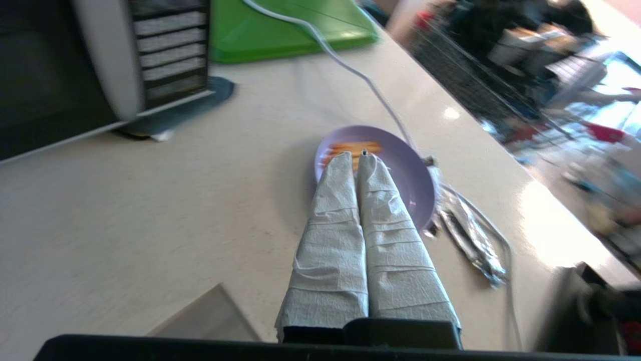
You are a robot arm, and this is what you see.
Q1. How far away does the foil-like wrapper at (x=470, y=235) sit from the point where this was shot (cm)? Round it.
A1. It's about 52 cm away.

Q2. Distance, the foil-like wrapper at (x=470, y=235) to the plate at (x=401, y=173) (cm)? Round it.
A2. 15 cm or so.

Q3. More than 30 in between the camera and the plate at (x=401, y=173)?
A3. no

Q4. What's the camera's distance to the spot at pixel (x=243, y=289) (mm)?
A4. I'd estimate 364 mm.

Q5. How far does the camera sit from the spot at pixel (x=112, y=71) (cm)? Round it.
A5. Depth: 31 cm.

